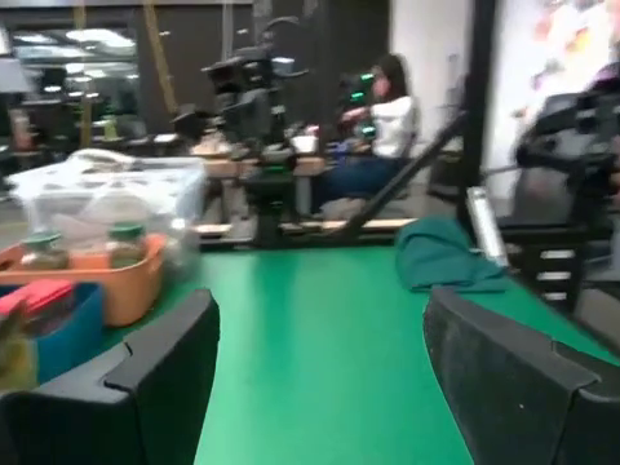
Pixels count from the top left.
Q: Which would the camera see as farther away: the spot at pixel x=373, y=283 or the spot at pixel x=235, y=361?
A: the spot at pixel x=373, y=283
Q: Given the spot at pixel x=420, y=48 and the spot at pixel x=180, y=22, return the one farther from the camera.
A: the spot at pixel x=180, y=22
Q: How much more remote from the camera is the spot at pixel x=51, y=125 than the spot at pixel x=443, y=362, in centimetres?
A: 350.1 centimetres
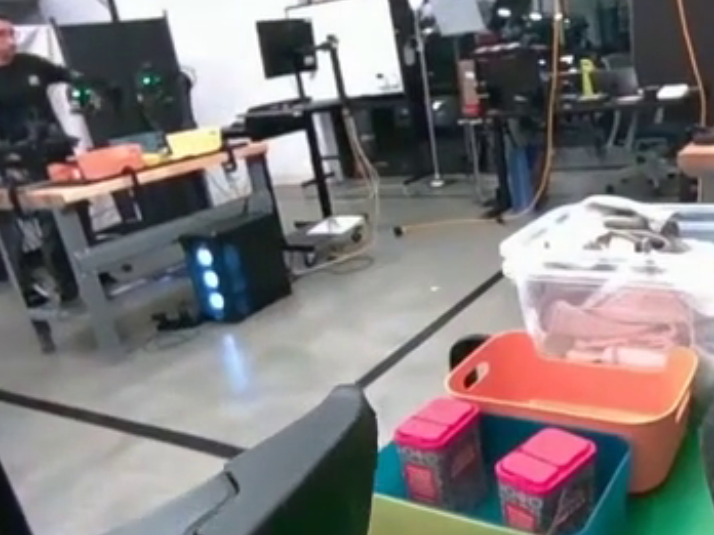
Q: Which would the camera see as farther away: the spot at pixel x=288, y=345 or the spot at pixel x=208, y=322?
A: the spot at pixel x=208, y=322
Q: Given the spot at pixel x=171, y=361 and the spot at pixel x=438, y=91, return the one farther from the camera.
A: the spot at pixel x=438, y=91
Q: How much more remote from the camera is the spot at pixel x=50, y=214 than the spot at pixel x=44, y=490, in centimetres?
A: 124.5 centimetres
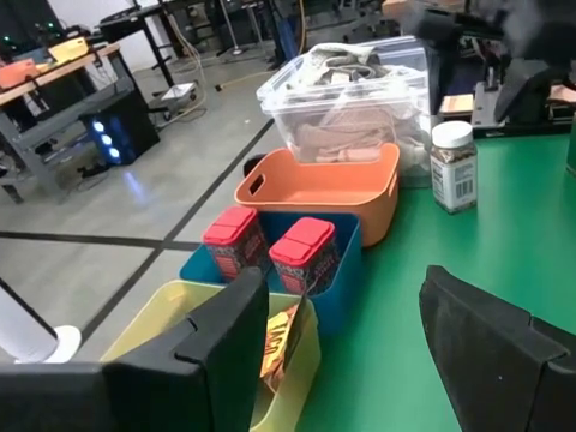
Q: Which would the camera see as farther away: the spot at pixel x=111, y=279 or the spot at pixel x=514, y=77?
A: the spot at pixel x=111, y=279
Q: Given the spot at pixel x=313, y=144 and the spot at pixel x=45, y=243, return the one farther from the camera.
A: the spot at pixel x=45, y=243
Q: How much more remote from the camera is the spot at pixel x=102, y=69 than the spot at pixel x=17, y=264, in centimetres?
A: 85.8 centimetres
